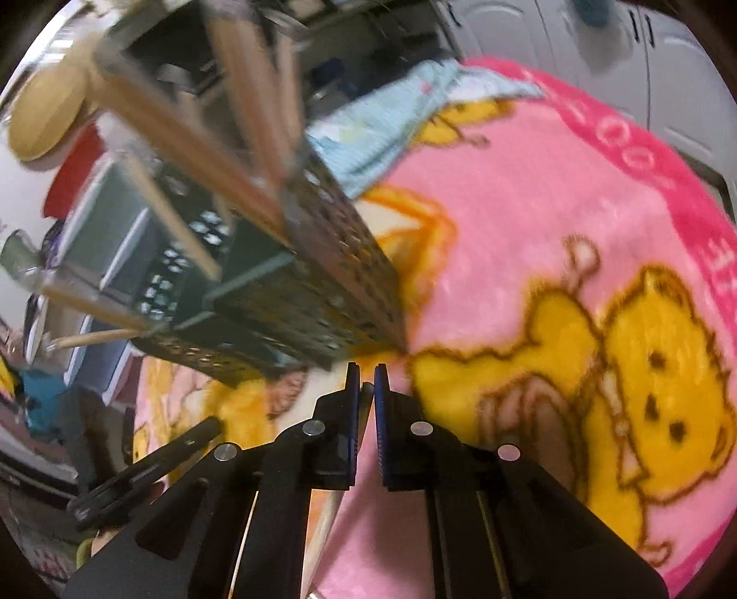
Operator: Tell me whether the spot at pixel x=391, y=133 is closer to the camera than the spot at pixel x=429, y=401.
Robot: no
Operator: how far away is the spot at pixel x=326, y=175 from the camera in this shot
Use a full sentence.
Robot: From where the picture was taken, the spot at pixel x=326, y=175 is about 0.135 metres away.
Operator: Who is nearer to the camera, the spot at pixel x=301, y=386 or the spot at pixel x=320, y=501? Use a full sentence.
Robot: Between the spot at pixel x=301, y=386 and the spot at pixel x=320, y=501, the one that comes first in depth is the spot at pixel x=320, y=501.
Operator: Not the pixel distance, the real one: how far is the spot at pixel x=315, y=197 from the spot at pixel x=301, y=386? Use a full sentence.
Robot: Between the spot at pixel x=315, y=197 and the spot at pixel x=301, y=386, the distance is 0.140 metres.
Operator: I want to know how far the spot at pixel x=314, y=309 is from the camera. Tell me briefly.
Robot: The spot at pixel x=314, y=309 sits 0.132 metres from the camera.
